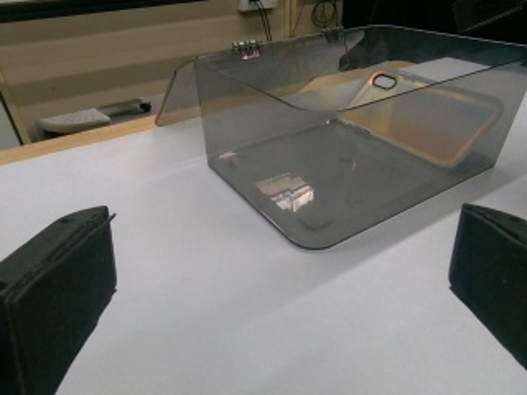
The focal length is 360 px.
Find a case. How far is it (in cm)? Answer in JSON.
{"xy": [422, 116], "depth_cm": 22.0}
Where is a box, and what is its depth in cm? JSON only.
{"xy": [323, 223], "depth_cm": 22.6}
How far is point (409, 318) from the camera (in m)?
0.19
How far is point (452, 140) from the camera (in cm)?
25.5
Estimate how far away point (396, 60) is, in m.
0.38
